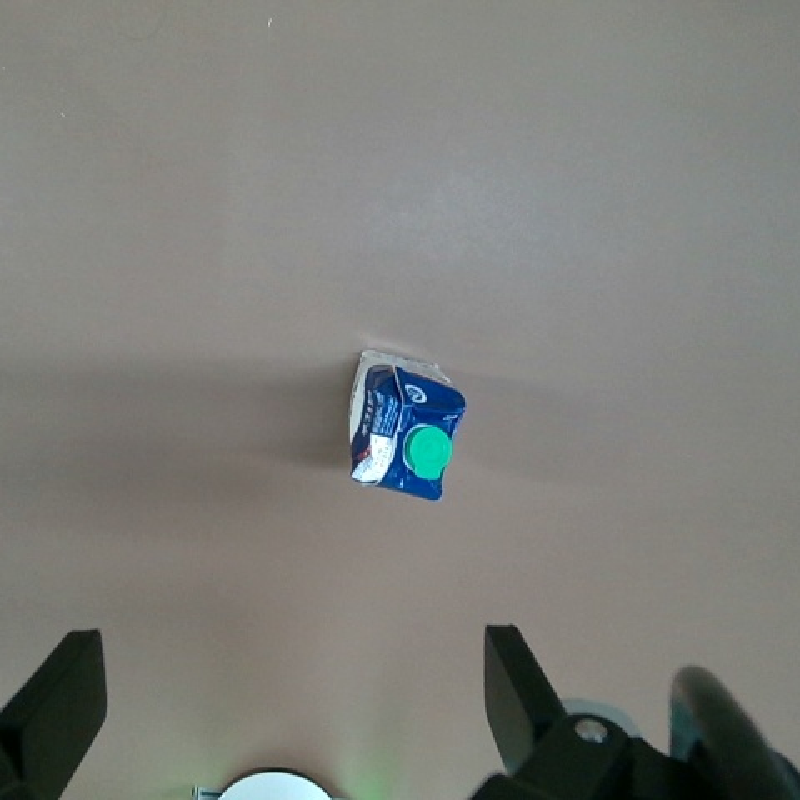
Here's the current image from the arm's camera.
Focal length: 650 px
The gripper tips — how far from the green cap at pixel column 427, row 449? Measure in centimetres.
27.7 centimetres in a straight line.
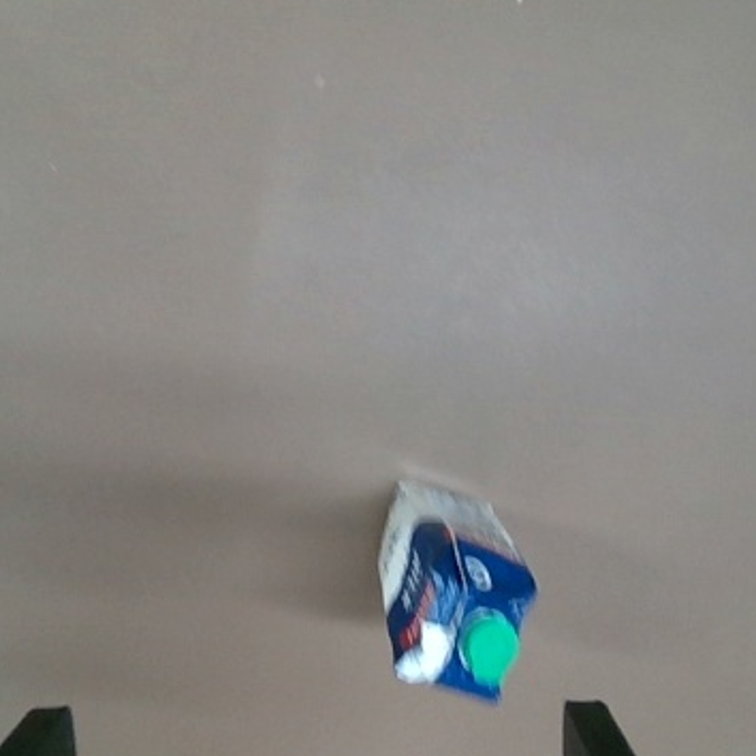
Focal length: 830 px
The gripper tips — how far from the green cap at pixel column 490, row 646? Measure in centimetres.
30.7 centimetres in a straight line.
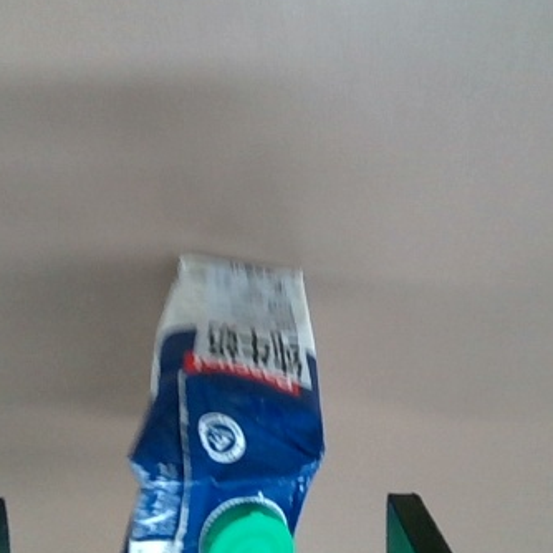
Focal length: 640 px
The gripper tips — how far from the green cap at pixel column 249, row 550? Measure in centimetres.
6.5 centimetres in a straight line.
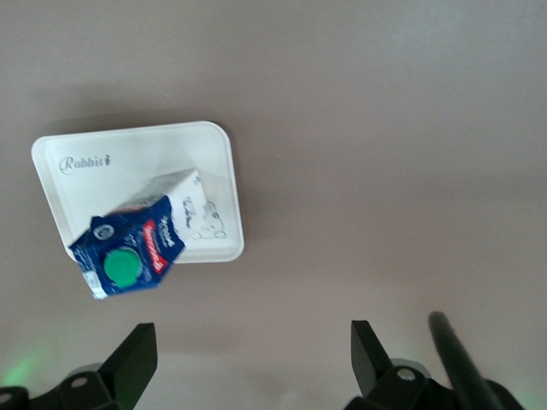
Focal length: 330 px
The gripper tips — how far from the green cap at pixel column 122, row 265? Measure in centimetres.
20.3 centimetres in a straight line.
